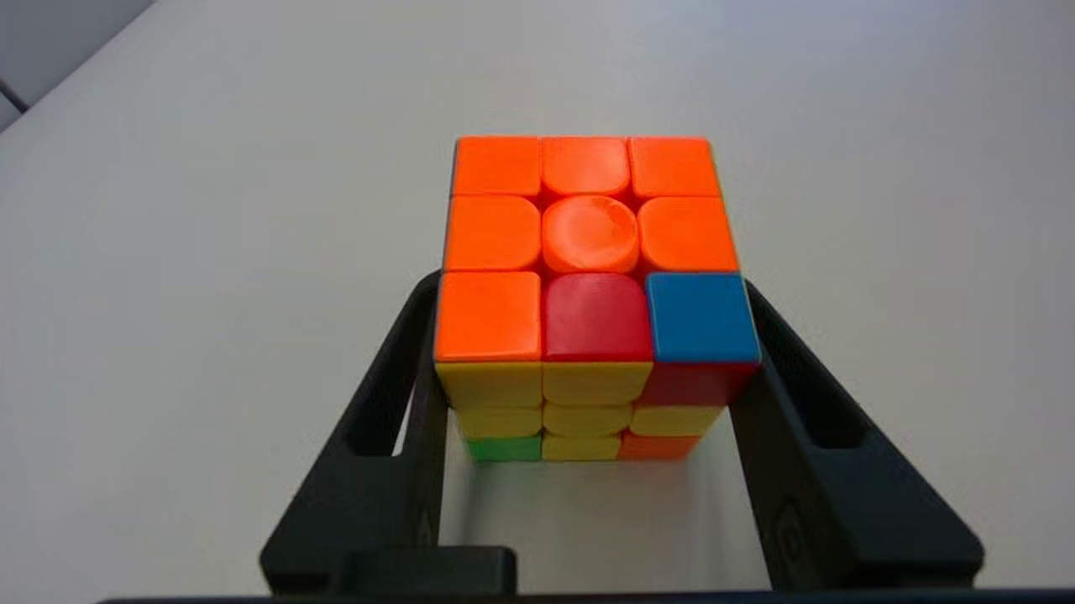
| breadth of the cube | 2.2 in |
